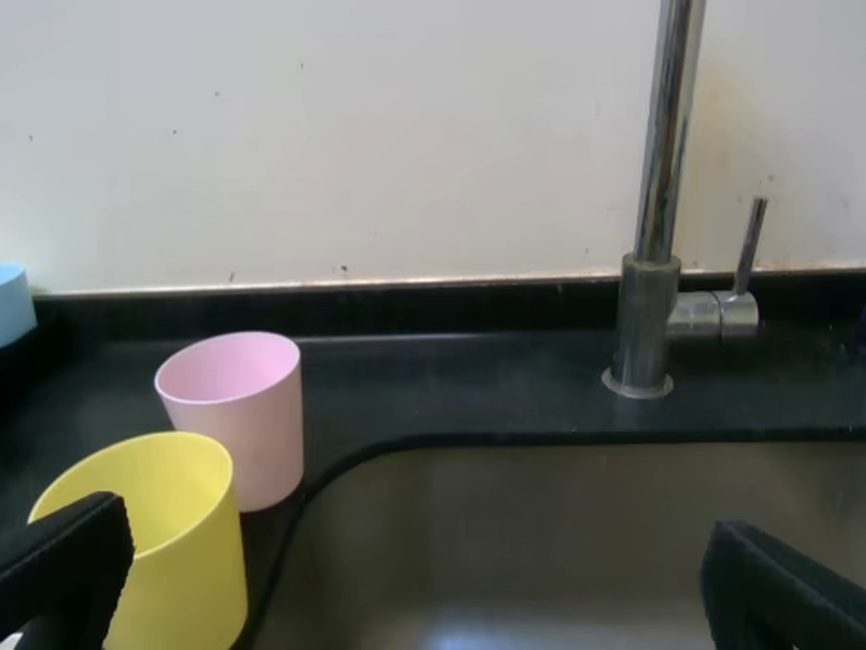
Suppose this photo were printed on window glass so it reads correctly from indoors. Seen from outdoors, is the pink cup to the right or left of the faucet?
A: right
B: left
A

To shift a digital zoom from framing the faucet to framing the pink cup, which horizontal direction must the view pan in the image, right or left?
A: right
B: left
B

